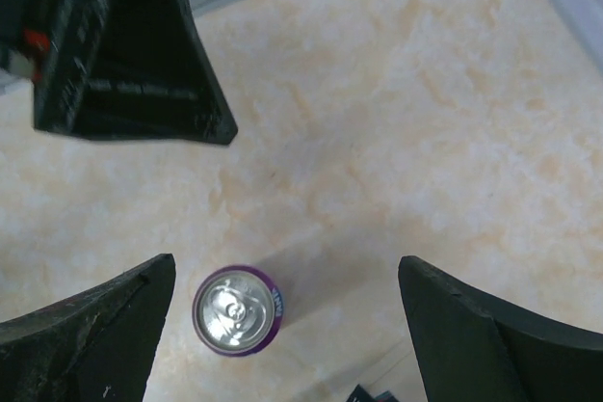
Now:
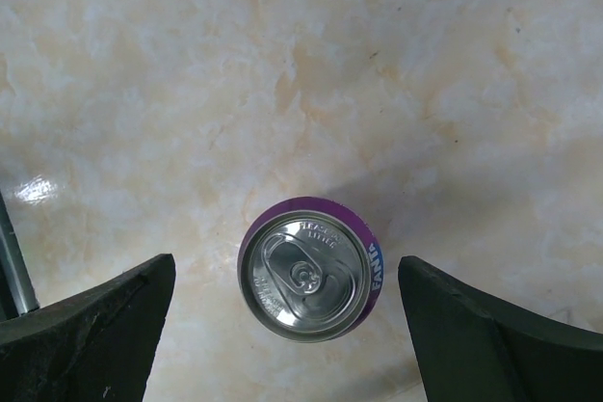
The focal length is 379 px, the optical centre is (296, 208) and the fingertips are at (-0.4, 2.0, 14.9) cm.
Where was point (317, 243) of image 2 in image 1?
[241, 290]
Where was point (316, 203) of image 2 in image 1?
[240, 268]
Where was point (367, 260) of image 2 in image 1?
[271, 298]
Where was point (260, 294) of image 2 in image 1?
[208, 326]
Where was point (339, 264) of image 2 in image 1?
[255, 301]
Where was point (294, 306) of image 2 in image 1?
[229, 330]
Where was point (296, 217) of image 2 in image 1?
[227, 276]
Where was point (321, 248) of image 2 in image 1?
[243, 293]
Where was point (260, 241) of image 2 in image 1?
[207, 293]
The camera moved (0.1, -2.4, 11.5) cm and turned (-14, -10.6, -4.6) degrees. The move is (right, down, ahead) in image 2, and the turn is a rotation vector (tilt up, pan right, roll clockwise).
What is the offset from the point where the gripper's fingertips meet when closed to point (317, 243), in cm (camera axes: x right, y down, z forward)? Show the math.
Same point in image 1: (241, 290)
Lens distortion: small
Corrected for the turn = (241, 290) rotated by (14, 10.6, 4.6) degrees = (310, 194)
Parallax in y = 194 - 243 = -49 px
Pixels from centre = 194 - 208 = -14 px
Depth = (focal length * move down - pixels from centre * move ahead) / parallax = (379 * (-2.4) - (-14) * 11.5) / (-49) = (-909.6 - (-161)) / (-49) = -748.6 / (-49) = 15.3 cm
Right of the camera = (x - centre x) * depth / focal length = (317 - 296) * 15.3 / 379 = 0.8 cm
Down from the camera = (y - centre y) * depth / focal length = (243 - 208) * 15.3 / 379 = 1.4 cm
Offset = (right, down, depth) - fingertips = (0.8, 1.4, 15.3) - (-0.4, 2.0, 14.9) = (1.2, -0.6, 0.4) cm
Between the fingers? maybe
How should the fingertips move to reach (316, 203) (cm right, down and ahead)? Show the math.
Same point in image 1: (240, 268)
Lens distortion: small
Corrected for the turn = (240, 268) rotated by (14, 10.6, 4.6) degrees = (310, 173)
Parallax in y = 173 - 203 = -30 px
Pixels from centre = 173 - 208 = -35 px
Depth = (focal length * move down - pixels from centre * move ahead) / parallax = (379 * (-2.4) - (-35) * 11.5) / (-30) = (-909.6 - (-402.5)) / (-30) = -507.1 / (-30) = 16.9 cm
Right of the camera = (x - centre x) * depth / focal length = (316 - 296) * 16.9 / 379 = 0.9 cm
Down from the camera = (y - centre y) * depth / focal length = (203 - 208) * 16.9 / 379 = -0.2 cm
Offset = (right, down, depth) - fingertips = (0.9, -0.2, 16.9) - (-0.4, 2.0, 14.9) = (1.3, -2.2, 2.0) cm
Between the fingers? no
